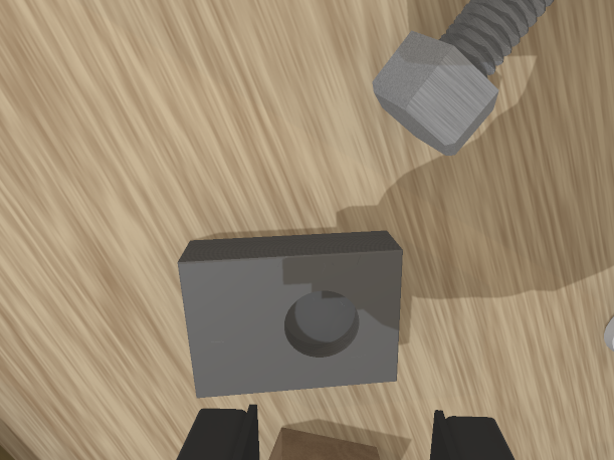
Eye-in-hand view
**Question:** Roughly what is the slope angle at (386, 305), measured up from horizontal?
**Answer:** 0 degrees.

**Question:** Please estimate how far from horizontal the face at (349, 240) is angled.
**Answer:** 90 degrees.

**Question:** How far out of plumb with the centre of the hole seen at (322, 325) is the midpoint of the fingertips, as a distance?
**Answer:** 7mm.

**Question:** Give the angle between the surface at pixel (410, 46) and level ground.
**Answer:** 60 degrees.

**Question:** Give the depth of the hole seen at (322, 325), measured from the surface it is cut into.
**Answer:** 8mm.

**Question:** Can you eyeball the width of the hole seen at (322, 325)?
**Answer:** 26mm.

